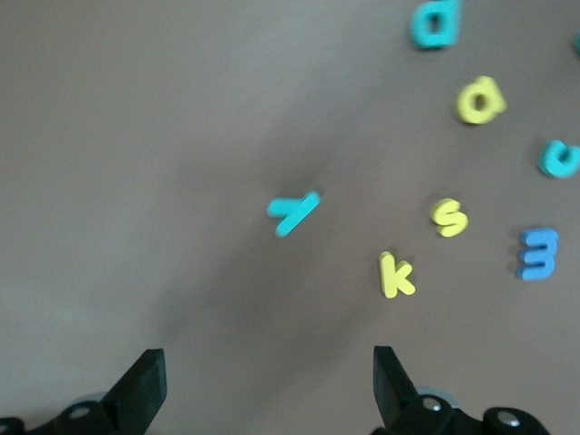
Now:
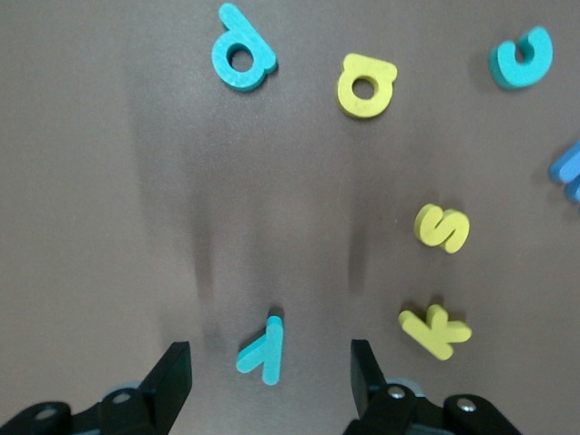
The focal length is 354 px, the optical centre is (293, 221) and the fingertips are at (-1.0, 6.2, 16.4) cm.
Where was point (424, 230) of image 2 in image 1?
[440, 211]
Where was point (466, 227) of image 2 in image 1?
[462, 227]
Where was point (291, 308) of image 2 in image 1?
[329, 198]
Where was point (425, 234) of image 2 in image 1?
[439, 213]
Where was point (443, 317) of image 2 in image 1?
[407, 271]
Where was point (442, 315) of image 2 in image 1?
[407, 269]
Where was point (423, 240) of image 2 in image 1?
[435, 216]
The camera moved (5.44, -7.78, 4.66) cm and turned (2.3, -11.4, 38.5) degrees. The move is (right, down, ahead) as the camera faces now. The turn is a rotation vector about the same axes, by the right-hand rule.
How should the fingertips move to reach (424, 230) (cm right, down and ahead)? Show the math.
Same point in image 1: (440, 211)
Lens distortion: small
With the camera's turn undone = (440, 211) rotated by (-2.3, 11.4, -38.5) degrees = (485, 102)
Disparity in y = 102 − 230 = -128 px
Pixels from centre = 102 − 221 = -119 px
Depth = (focal length × move down − pixels from centre × move ahead) / disparity = (354 × (-7.78) − (-119) × 4.66) / (-128) = (-2754.12 − (-554.54)) / (-128) = -2199.58 / (-128) = 17.2 cm
Right of the camera = (x − centre x) × depth / focal length = (424 − 293) × 17.2 / 354 = 6.4 cm
Down from the camera = (y − centre y) × depth / focal length = (230 − 221) × 17.2 / 354 = 0.4 cm
Offset = (right, down, depth) − fingertips = (6.4, 0.4, 17.2) − (-1.0, 6.2, 16.4) = (7.4, -5.8, 0.8) cm
If I closed now, would that point be between the fingertips? no
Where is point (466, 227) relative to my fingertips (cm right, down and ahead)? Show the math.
Same point in image 1: (462, 227)
Lens distortion: small
With the camera's turn undone = (462, 227) rotated by (-2.3, 11.4, -38.5) degrees = (518, 98)
Disparity in y = 98 − 227 = -129 px
Pixels from centre = 98 − 221 = -123 px
Depth = (focal length × move down − pixels from centre × move ahead) / disparity = (354 × (-7.78) − (-123) × 4.66) / (-129) = (-2754.12 − (-573.18)) / (-129) = -2180.94 / (-129) = 16.9 cm
Right of the camera = (x − centre x) × depth / focal length = (466 − 293) × 16.9 / 354 = 8.3 cm
Down from the camera = (y − centre y) × depth / focal length = (227 − 221) × 16.9 / 354 = 0.3 cm
Offset = (right, down, depth) − fingertips = (8.3, 0.3, 16.9) − (-1.0, 6.2, 16.4) = (9.3, -5.9, 0.5) cm
If I closed now, would that point be between the fingertips? no
